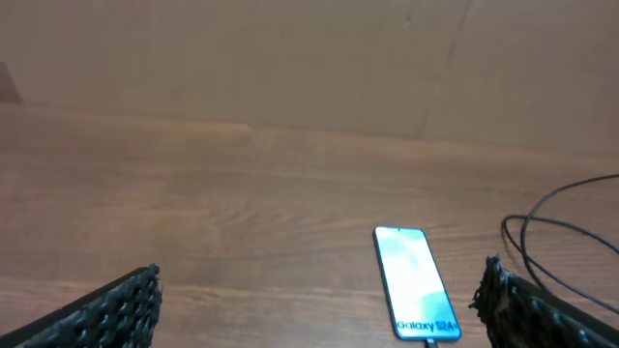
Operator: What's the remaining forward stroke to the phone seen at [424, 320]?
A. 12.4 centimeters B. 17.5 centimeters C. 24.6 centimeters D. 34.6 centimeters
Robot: B
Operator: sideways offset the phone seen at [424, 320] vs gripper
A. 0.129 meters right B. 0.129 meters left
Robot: A
